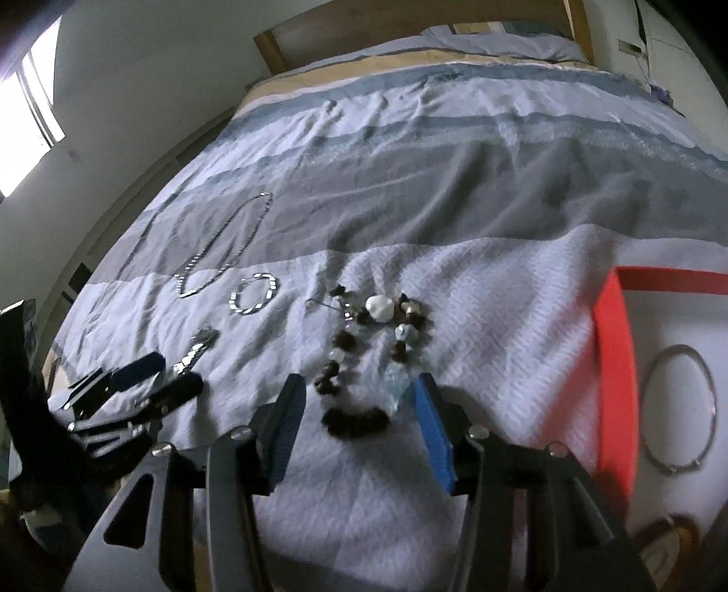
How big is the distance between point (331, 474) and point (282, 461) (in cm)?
3.7

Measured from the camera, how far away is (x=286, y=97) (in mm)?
847

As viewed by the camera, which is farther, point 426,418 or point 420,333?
point 420,333

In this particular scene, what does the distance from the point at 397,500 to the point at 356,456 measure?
0.086 feet

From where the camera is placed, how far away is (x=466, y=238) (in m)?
0.16

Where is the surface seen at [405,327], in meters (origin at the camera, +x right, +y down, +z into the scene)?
(0.022, 0.010, 0.135)

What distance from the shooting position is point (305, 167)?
0.30 metres

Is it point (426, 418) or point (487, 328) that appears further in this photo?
point (487, 328)

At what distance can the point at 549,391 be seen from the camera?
0.09m

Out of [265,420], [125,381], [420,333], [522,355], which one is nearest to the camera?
[265,420]

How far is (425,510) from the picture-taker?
0.279 feet

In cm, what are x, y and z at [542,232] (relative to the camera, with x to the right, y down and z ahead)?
(11.4, -4.6, 14.2)

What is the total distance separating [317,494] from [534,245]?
0.570 feet

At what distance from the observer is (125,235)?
54.9 cm

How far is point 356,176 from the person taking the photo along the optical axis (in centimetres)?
24.6

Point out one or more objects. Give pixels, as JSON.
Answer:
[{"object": "red jewelry box", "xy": [614, 364]}, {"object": "window", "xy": [27, 114]}, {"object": "silver ring bangle", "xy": [680, 410]}]

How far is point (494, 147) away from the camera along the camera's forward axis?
0.22 metres

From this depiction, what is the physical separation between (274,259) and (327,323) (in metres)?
0.09
